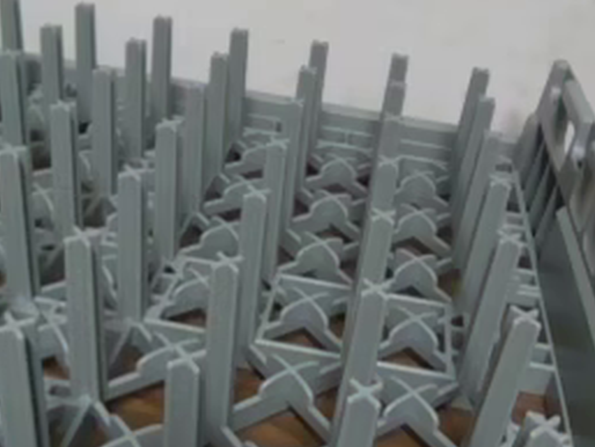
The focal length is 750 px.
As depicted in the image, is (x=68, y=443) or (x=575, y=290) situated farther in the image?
(x=575, y=290)

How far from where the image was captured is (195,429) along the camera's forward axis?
230 millimetres

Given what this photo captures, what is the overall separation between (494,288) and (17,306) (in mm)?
217

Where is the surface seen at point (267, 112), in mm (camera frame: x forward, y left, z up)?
(557, 22, 81)

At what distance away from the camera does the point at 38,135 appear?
19.84 inches

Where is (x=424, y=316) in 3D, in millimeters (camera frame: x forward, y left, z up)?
(372, -63, -46)

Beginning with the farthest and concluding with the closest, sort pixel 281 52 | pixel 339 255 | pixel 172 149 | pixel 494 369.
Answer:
pixel 281 52, pixel 339 255, pixel 172 149, pixel 494 369

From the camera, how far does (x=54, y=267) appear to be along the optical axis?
1.248 ft

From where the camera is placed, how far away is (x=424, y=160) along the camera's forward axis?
53.3 centimetres

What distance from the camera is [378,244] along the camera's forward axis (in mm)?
315

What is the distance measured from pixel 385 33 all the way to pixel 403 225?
19.1 centimetres

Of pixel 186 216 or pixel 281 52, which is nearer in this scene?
pixel 186 216

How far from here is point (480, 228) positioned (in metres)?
0.39

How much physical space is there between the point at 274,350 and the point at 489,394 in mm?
106

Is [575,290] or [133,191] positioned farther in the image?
[575,290]

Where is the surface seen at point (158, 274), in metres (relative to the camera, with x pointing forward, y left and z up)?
(0.387, 0.071, -0.026)

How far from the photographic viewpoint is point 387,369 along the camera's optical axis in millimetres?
338

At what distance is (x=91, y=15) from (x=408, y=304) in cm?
29.3

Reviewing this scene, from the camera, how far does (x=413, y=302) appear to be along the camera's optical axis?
383 millimetres

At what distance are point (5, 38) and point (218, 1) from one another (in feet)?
0.52

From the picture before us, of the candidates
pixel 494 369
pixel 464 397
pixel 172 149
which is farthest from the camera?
pixel 172 149

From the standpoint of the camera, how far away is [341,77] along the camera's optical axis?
59.5cm

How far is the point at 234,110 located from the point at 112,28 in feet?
0.50
